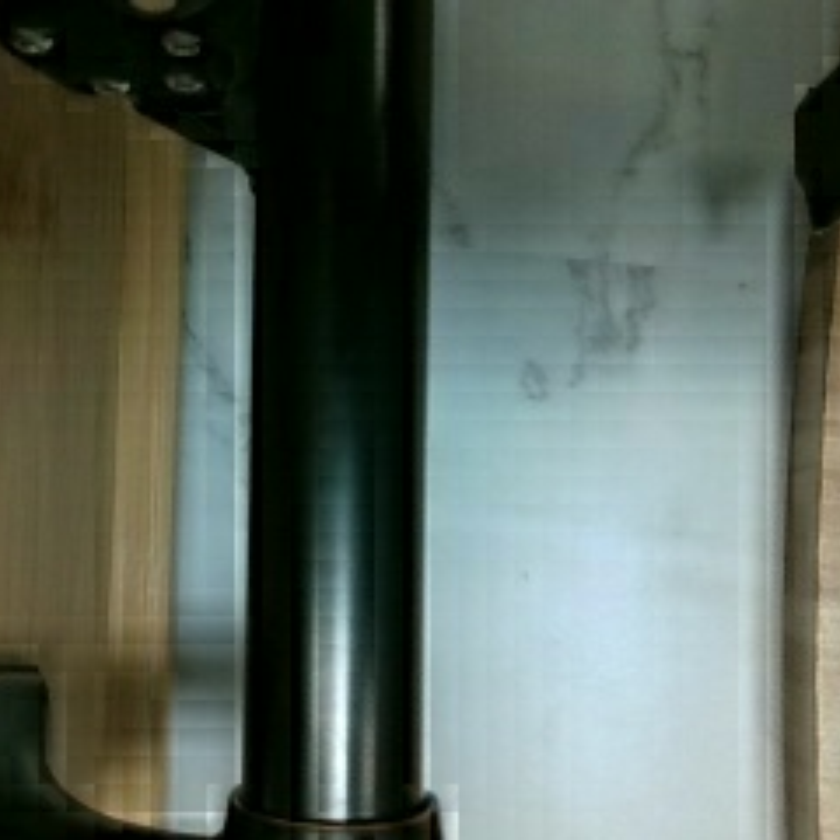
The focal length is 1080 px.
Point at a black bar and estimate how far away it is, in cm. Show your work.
Position in the image: (334, 729)
Endpoints: (252, 410), (420, 411)
Apparent size = √((420 − 252)² + (411 − 410)²) = 168 px
True size ≈ 2.0 cm
Distance from the camera = focal length × true size ÷ apparent size = 1080 × 2.0 ÷ 168 = 12.9 cm
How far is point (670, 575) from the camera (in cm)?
20.2
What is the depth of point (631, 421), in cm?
20.5
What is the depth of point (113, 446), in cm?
19.1
